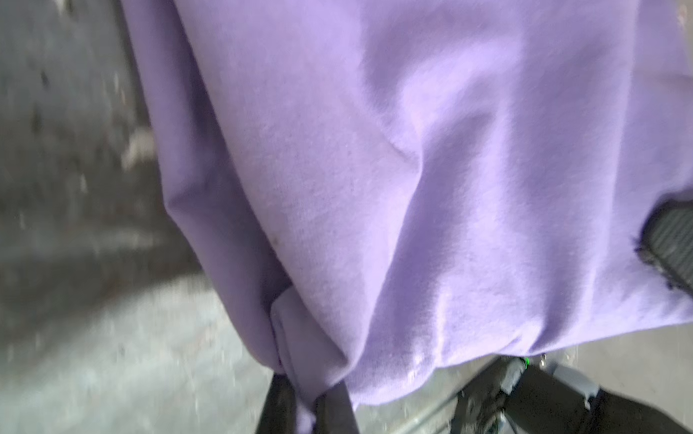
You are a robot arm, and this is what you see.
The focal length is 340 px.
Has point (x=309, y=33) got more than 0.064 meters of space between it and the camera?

yes

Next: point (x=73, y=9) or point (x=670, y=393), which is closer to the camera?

Point (x=73, y=9) is closer.

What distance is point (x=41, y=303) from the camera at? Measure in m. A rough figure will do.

I'd estimate 0.09 meters.

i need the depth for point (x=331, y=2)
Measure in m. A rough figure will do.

Looks like 0.09 meters.

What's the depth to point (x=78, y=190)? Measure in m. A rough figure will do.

0.08 meters, roughly.

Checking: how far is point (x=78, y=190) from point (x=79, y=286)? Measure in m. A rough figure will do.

The distance is about 0.03 meters.

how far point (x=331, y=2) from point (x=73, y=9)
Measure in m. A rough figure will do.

Around 0.07 meters, point to point.

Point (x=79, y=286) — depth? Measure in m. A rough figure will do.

Maybe 0.09 meters.

